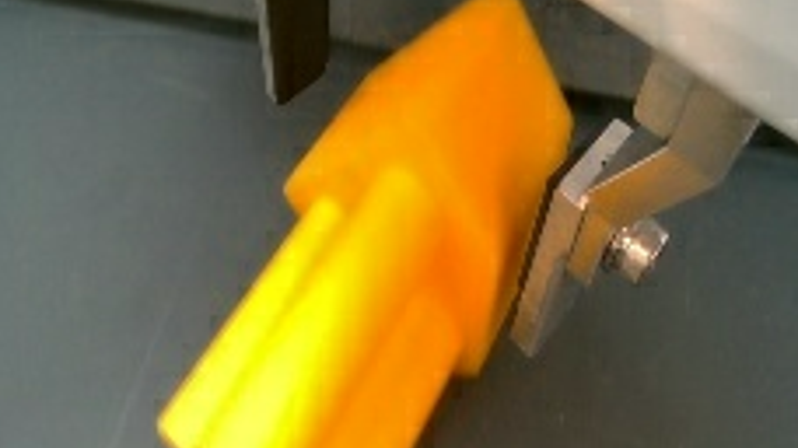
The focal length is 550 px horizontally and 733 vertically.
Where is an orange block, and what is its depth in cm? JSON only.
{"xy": [418, 208], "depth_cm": 11.3}
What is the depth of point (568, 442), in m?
0.148
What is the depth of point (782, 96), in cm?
5.9
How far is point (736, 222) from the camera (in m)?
0.185
